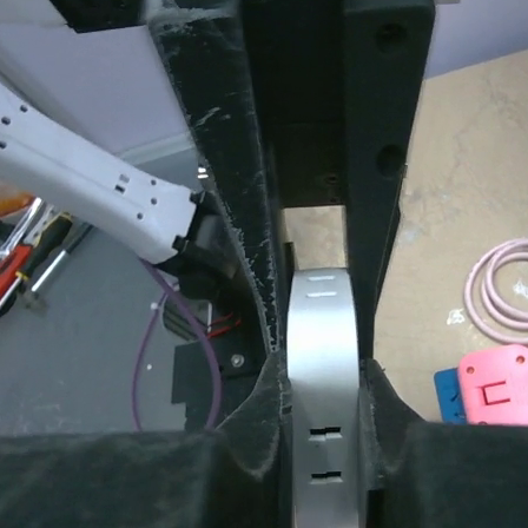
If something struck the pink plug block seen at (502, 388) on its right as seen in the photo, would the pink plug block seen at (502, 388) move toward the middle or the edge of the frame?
the middle
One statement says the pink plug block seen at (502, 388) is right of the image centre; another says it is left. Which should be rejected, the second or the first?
the second
